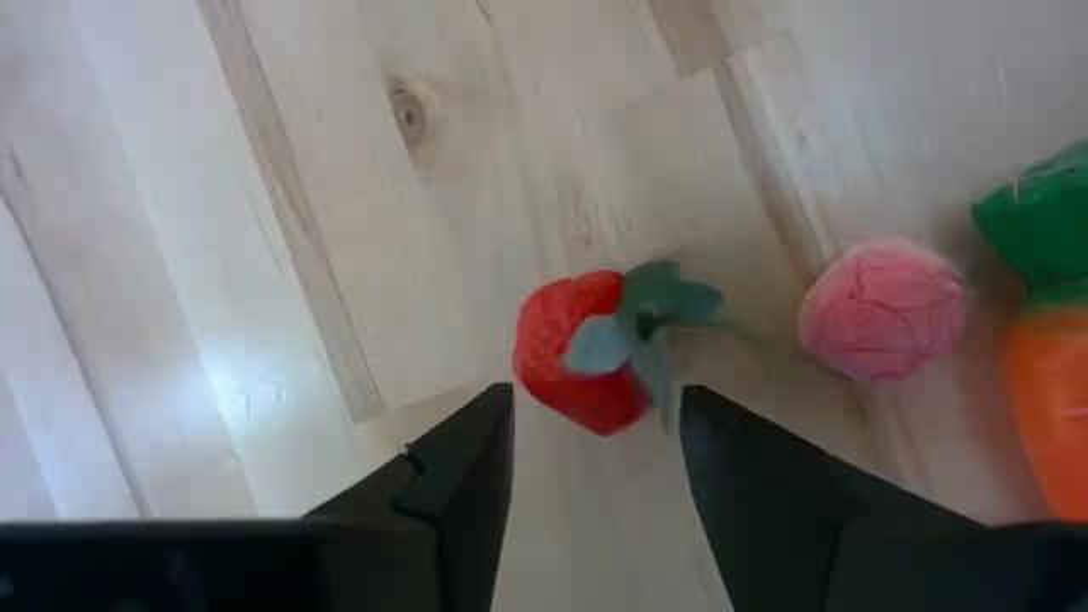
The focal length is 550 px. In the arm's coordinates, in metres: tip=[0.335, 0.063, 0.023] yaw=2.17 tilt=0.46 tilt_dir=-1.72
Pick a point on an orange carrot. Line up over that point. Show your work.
Orange carrot: pixel (1053, 408)
Spot straight below the gripper: (605, 402)
Offset right in the picture ≈ 0.074 m
Offset up in the picture ≈ 0.004 m
Picture right, in the arm's axes = (cos(yaw), sin(yaw)) = (cos(2.17), sin(2.17)) = (-0.564, 0.826)
Picture up, in the arm's axes = (-sin(yaw), cos(yaw)) = (-0.826, -0.564)
Move = offset right × picture right + offset up × picture up = 0.074 × (-0.564, 0.826) + 0.004 × (-0.826, -0.564) = (-0.045, 0.059) m
New position = tip + move = (0.335, 0.063) + (-0.045, 0.059) = (0.290, 0.122) m
Distance to move = √((-0.045)² + 0.059²) = 0.074 m
Lined up already (within 0.02 m)? 0.074 ≥ 0.02, so no
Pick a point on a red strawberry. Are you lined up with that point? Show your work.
Red strawberry: pixel (595, 347)
Spot straight below the gripper: (605, 402)
Offset right in the picture ≈ -0.001 m
Offset up in the picture ≈ 0.011 m
Picture right, in the arm's axes = (cos(yaw), sin(yaw)) = (cos(2.17), sin(2.17)) = (-0.564, 0.826)
Picture up, in the arm's axes = (-sin(yaw), cos(yaw)) = (-0.826, -0.564)
Move = offset right × picture right + offset up × picture up = -0.001 × (-0.564, 0.826) + 0.011 × (-0.826, -0.564) = (-0.009, -0.007) m
New position = tip + move = (0.335, 0.063) + (-0.009, -0.007) = (0.326, 0.056) m
Distance to move = √((-0.009)² + (-0.007)²) = 0.011 m
Lined up (within 0.02 m)? 0.011 < 0.02, so yes
